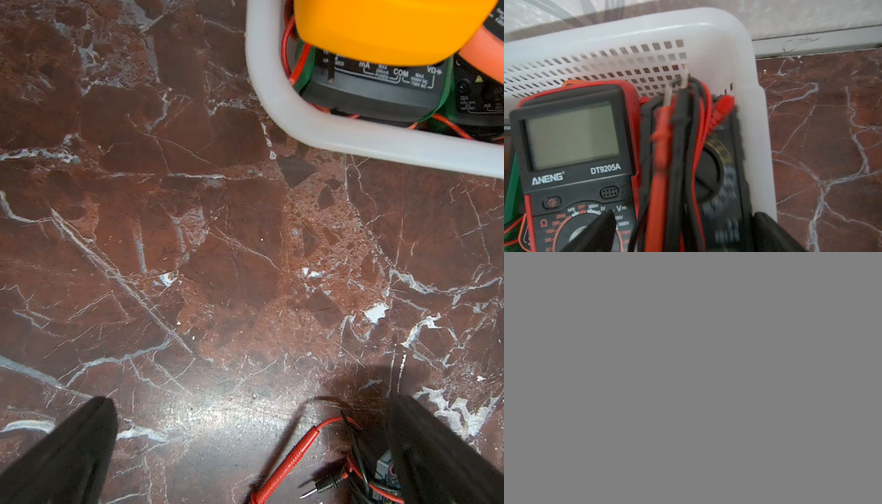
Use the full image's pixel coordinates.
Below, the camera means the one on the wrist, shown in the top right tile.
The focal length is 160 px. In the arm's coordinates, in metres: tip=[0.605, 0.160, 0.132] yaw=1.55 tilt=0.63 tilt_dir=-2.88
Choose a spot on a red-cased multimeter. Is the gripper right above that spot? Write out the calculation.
Red-cased multimeter: pixel (571, 157)
Going straight down, the gripper lands at: (700, 182)
Error right in the picture ≈ -0.078 m
Error up in the picture ≈ 0.032 m
Picture right, in the arm's axes = (cos(yaw), sin(yaw)) = (cos(1.55), sin(1.55)) = (0.021, 1.000)
Picture up, in the arm's axes = (-sin(yaw), cos(yaw)) = (-1.000, 0.021)
Move = error right × picture right + error up × picture up = -0.078 × (0.021, 1.000) + 0.032 × (-1.000, 0.021) = (-0.034, -0.077) m
New position = tip + move = (0.605, 0.160) + (-0.034, -0.077) = (0.571, 0.083) m
Distance to move = √((-0.034)² + (-0.077)²) = 0.084 m
Lined up (within 0.02 m)? 0.084 ≥ 0.02, so no
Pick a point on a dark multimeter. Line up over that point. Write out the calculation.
Dark multimeter: pixel (720, 176)
Going straight down, the gripper lands at: (700, 182)
Error right in the picture ≈ 0.023 m
Error up in the picture ≈ 0.023 m
Picture right, in the arm's axes = (cos(yaw), sin(yaw)) = (cos(1.55), sin(1.55)) = (0.021, 1.000)
Picture up, in the arm's axes = (-sin(yaw), cos(yaw)) = (-1.000, 0.021)
Move = error right × picture right + error up × picture up = 0.023 × (0.021, 1.000) + 0.023 × (-1.000, 0.021) = (-0.023, 0.023) m
New position = tip + move = (0.605, 0.160) + (-0.023, 0.023) = (0.582, 0.183) m
Distance to move = √((-0.023)² + 0.023²) = 0.033 m
Lined up before the move (within 0.02 m)? 0.033 ≥ 0.02, so no
